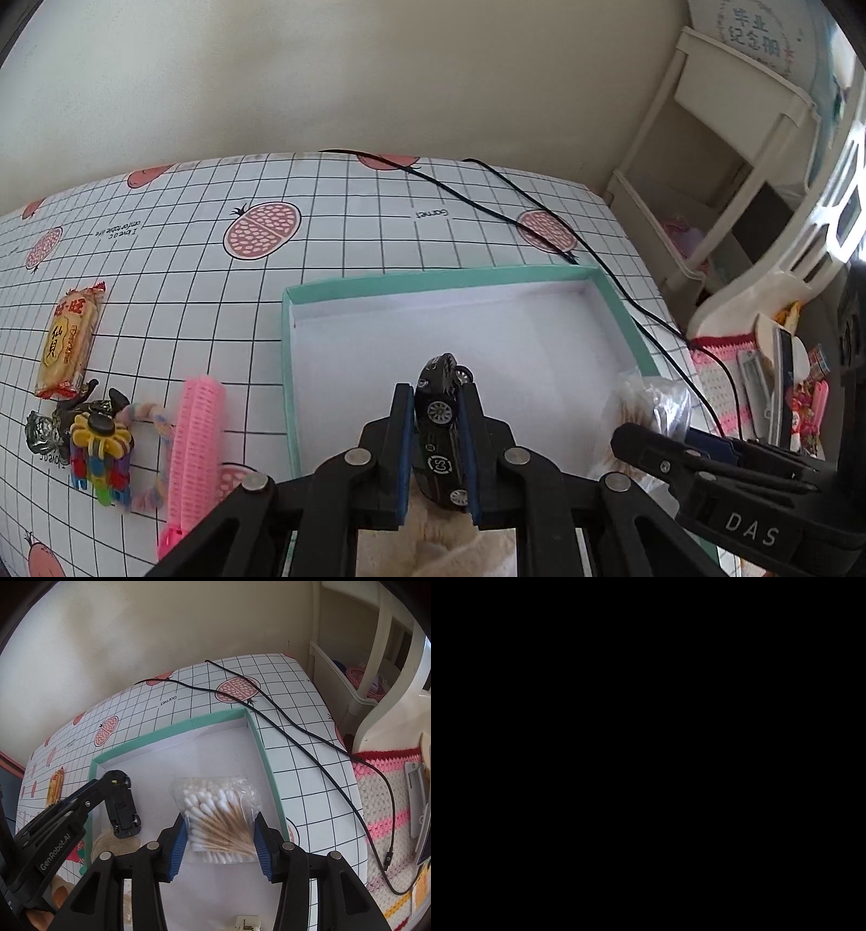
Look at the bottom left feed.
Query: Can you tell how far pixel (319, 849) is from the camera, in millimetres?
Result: roughly 125 millimetres
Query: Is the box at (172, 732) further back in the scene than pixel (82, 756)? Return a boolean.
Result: false
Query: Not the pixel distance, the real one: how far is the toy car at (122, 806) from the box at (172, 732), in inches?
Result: roughly 4.0 inches
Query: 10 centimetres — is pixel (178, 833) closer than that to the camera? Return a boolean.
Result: true
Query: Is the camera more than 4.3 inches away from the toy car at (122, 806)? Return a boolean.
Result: true
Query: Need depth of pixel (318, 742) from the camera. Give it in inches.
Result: roughly 6.5 inches
